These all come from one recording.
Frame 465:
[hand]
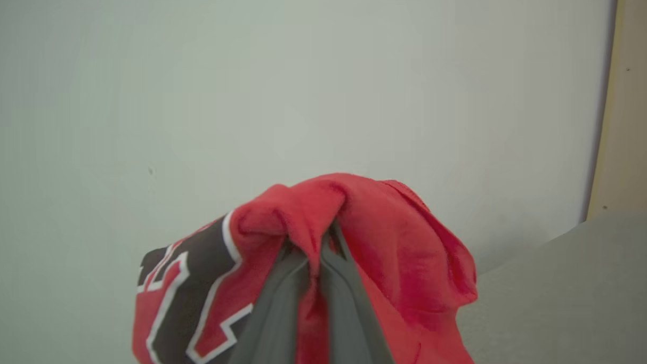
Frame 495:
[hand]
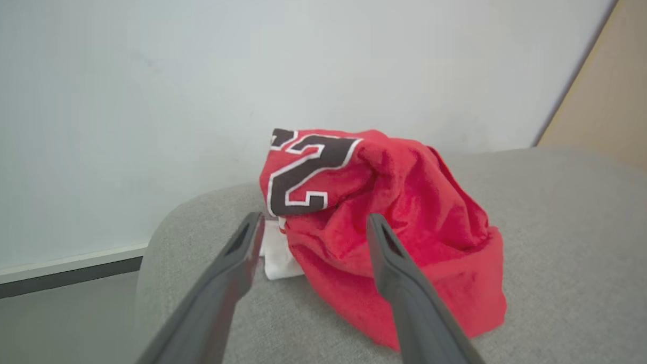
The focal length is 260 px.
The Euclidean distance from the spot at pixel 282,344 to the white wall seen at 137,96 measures four hundred fifty millimetres.
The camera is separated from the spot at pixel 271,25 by four hundred forty-nine millimetres.
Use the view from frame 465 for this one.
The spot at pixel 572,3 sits six hundred thirty-one millimetres from the camera.
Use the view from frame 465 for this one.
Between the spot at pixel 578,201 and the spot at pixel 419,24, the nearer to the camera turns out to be the spot at pixel 419,24.
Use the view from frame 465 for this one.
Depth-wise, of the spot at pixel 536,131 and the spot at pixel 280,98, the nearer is the spot at pixel 280,98.
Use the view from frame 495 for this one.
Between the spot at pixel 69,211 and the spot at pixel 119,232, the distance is ninety-one millimetres.
